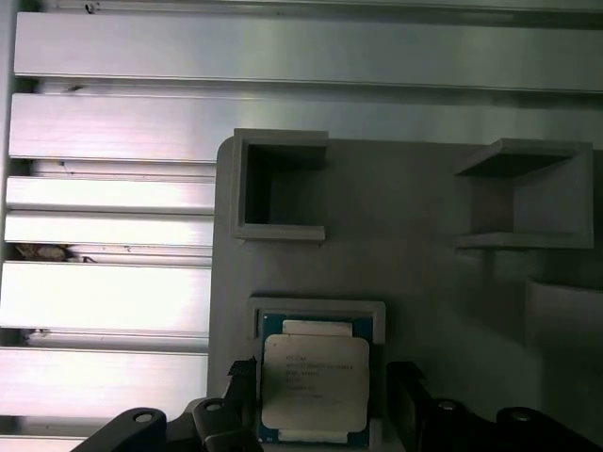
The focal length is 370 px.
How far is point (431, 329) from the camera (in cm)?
16.6
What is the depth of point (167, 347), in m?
0.172
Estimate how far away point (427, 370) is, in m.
0.165
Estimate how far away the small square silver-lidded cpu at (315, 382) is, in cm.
15.2
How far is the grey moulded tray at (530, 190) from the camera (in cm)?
14.0
